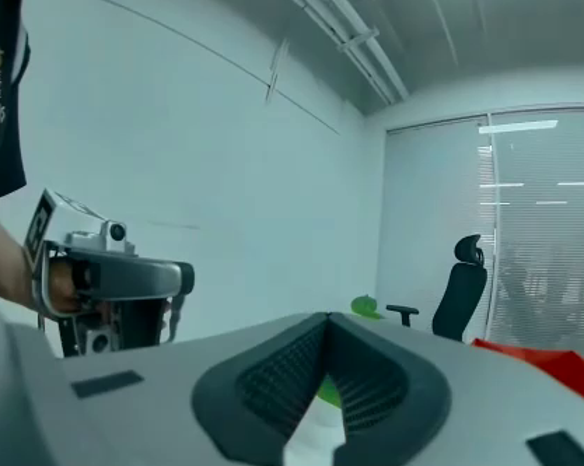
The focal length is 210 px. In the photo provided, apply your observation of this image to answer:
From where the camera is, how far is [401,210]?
1.906m

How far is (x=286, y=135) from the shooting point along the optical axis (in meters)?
1.531

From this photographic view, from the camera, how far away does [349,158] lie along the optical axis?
2.062 meters

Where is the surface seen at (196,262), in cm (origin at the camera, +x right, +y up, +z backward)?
(-54.0, -17.0, -118.1)

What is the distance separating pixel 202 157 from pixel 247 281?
0.816 m

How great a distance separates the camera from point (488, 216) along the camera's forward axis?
129.7cm

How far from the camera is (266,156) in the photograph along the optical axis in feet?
4.710

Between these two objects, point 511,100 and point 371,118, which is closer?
point 511,100

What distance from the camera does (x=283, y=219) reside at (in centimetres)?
156.1

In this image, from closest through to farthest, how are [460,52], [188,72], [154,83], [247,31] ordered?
[154,83]
[188,72]
[247,31]
[460,52]

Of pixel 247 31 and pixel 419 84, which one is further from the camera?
pixel 419 84

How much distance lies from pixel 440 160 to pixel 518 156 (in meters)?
0.730

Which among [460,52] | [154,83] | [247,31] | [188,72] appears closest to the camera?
[154,83]

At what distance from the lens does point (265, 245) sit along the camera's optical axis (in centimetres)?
147.1

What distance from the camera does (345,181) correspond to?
2.025 metres

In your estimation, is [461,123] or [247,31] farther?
[461,123]

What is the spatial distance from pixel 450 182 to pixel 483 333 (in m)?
1.387

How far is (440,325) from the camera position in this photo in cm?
109.9

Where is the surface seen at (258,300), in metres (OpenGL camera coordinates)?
(-0.237, -0.462, -1.452)

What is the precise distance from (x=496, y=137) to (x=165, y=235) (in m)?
2.595

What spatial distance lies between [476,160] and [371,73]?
4.324 ft

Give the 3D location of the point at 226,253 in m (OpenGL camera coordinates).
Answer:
(-0.402, -0.130, -1.295)

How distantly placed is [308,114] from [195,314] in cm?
172.4
